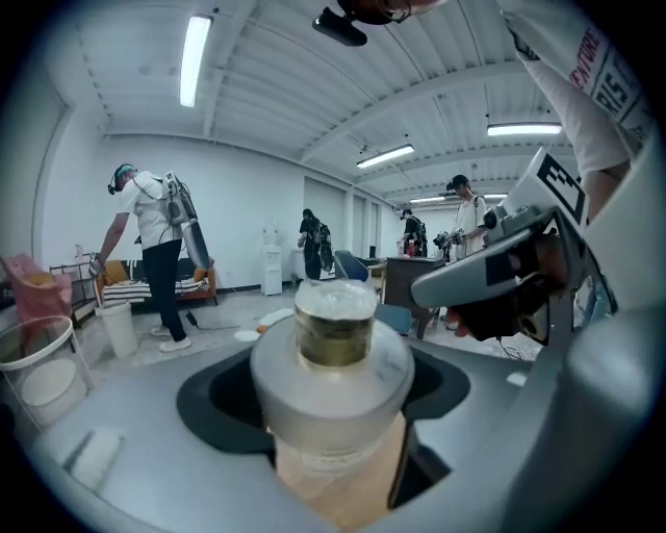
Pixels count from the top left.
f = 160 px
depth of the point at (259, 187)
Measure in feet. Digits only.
8.8
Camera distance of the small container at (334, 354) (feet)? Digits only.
0.2
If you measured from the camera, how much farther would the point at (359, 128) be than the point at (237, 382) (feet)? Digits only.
6.8
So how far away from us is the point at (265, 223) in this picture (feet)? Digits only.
8.1
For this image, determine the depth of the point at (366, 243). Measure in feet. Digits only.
16.1
